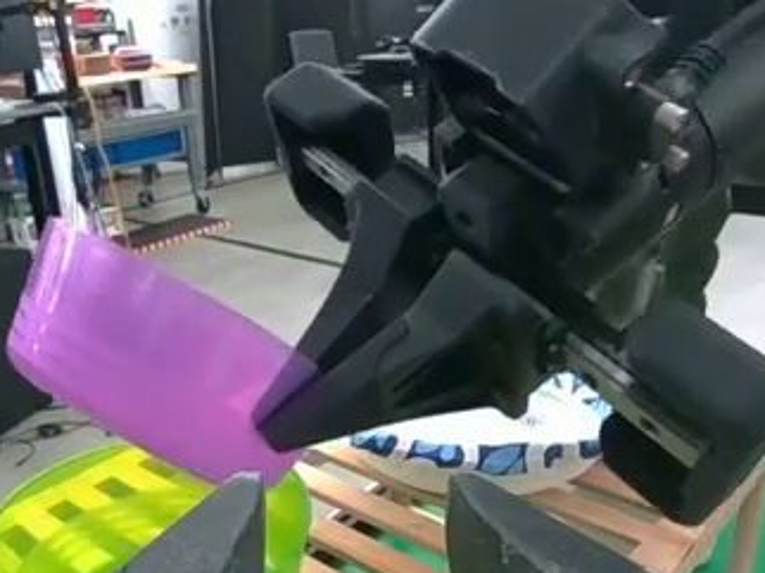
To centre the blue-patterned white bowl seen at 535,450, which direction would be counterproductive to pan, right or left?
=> left
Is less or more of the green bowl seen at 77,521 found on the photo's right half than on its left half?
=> less
